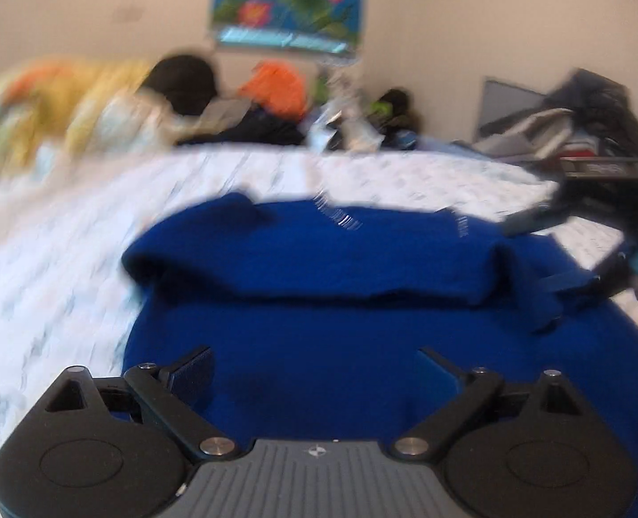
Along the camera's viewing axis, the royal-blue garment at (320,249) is 29cm out.
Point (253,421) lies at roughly 14cm from the camera.
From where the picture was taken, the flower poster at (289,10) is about 189cm away.
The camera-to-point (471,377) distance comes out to 10cm.
